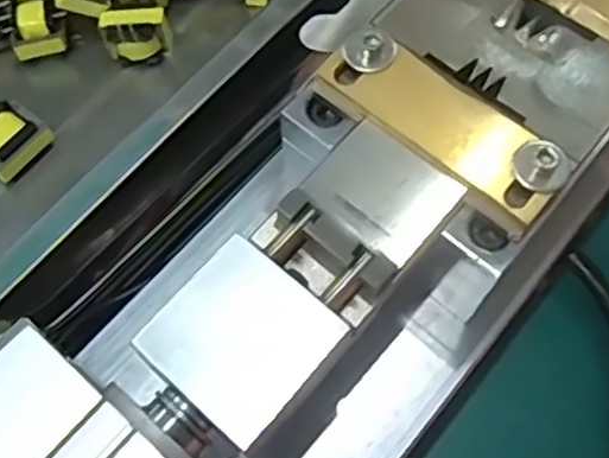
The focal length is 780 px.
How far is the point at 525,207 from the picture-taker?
215 millimetres

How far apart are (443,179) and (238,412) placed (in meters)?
0.087

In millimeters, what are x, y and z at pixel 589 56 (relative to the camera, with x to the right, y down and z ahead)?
(87, -53, 238)

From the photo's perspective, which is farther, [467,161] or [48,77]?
[48,77]

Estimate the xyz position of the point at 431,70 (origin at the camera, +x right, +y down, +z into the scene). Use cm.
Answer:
(3.8, -4.8, 23.3)

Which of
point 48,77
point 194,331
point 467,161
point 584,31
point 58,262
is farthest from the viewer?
point 48,77

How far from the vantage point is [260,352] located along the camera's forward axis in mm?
197

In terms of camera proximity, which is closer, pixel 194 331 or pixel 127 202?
pixel 194 331

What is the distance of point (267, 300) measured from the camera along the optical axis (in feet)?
0.663

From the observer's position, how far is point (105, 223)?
303 millimetres

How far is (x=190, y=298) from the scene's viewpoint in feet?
0.658

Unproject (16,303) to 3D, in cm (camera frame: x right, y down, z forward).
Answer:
(-10.2, 2.6, 27.3)

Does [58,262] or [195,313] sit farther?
[58,262]

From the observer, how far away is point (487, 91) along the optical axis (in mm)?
235

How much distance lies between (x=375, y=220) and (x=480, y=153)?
0.035 m

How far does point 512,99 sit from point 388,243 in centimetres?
6.1

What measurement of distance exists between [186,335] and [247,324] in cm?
1.5

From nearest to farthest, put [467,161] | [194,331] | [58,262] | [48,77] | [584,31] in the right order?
[194,331] < [467,161] < [584,31] < [58,262] < [48,77]

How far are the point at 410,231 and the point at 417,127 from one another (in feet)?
0.102

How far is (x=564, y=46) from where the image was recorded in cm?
23.9

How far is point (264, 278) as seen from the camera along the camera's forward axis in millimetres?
204

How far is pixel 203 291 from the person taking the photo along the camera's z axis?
20.2 centimetres
